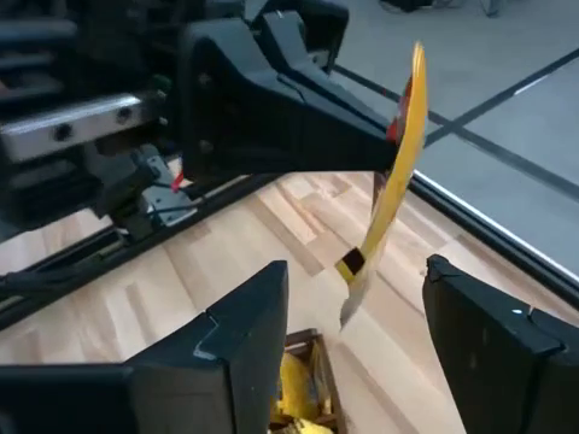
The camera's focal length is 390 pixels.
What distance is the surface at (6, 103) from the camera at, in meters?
0.116 meters
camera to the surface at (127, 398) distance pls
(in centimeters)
3.5 centimeters
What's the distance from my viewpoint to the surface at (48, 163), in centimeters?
13.1 centimeters
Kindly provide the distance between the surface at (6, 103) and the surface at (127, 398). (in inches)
4.5 inches
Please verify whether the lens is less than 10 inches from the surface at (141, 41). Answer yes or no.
Yes
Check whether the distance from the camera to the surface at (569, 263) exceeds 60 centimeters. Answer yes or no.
Yes
